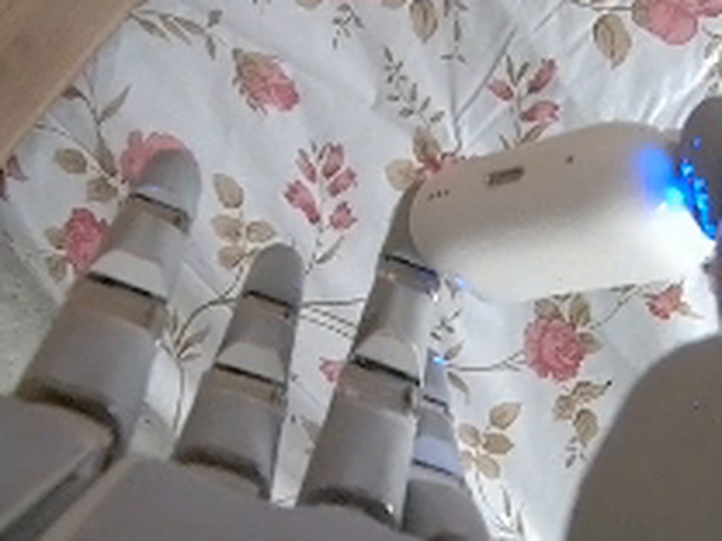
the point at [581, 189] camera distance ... 12.6 cm
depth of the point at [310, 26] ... 52.8 cm
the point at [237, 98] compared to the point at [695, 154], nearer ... The point at [695, 154]
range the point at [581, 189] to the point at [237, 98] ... 44.6 cm
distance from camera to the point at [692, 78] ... 47.8 cm
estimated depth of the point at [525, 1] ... 48.6 cm
